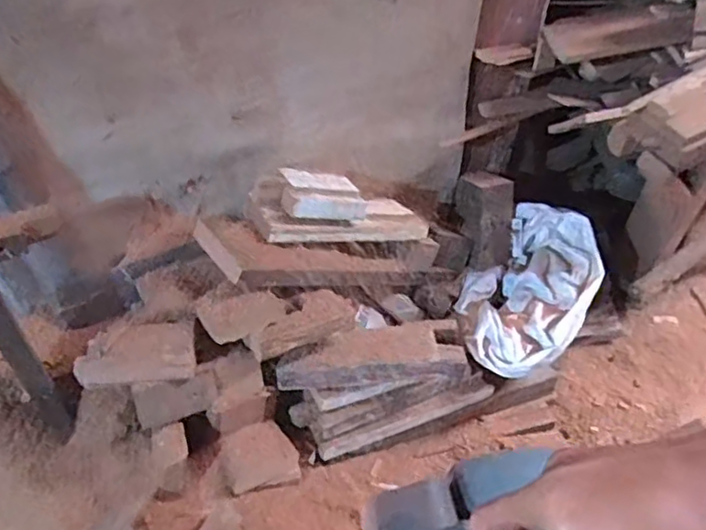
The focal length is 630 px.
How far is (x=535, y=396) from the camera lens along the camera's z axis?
1.435 meters

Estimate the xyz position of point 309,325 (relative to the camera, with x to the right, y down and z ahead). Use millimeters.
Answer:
(-79, 110, 1136)

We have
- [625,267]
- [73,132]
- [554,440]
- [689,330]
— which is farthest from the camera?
[625,267]

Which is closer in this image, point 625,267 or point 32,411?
point 32,411

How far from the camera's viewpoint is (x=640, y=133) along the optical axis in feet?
3.875

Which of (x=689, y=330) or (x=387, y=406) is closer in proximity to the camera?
(x=387, y=406)

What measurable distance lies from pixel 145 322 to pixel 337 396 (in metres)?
0.382

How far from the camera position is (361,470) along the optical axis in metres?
1.274

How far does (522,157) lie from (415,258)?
54.8cm

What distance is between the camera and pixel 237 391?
43.67 inches

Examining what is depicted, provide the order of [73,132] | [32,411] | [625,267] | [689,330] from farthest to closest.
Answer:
[625,267], [689,330], [32,411], [73,132]

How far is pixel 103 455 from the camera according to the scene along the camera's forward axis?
3.875ft

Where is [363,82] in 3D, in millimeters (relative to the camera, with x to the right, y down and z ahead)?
(19, -338, 1159)

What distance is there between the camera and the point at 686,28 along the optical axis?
4.101ft

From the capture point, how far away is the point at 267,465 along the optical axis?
1193mm

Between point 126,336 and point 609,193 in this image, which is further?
point 609,193

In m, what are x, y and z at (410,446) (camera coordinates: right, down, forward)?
(0.122, 0.384, 1.332)

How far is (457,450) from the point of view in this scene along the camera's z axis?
135.0 centimetres

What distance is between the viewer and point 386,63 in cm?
114.1

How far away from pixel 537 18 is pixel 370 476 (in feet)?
3.279

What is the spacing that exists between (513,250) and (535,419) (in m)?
0.388

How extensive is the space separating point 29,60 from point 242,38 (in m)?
0.315

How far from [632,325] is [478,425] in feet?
1.700
